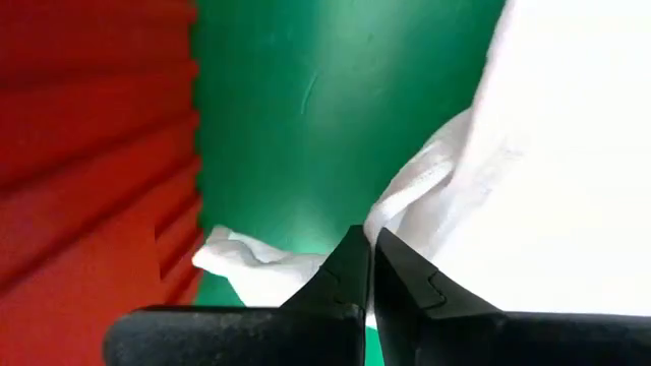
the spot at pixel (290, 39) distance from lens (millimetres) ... 193
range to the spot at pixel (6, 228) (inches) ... 4.2
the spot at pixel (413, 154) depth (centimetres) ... 20.7
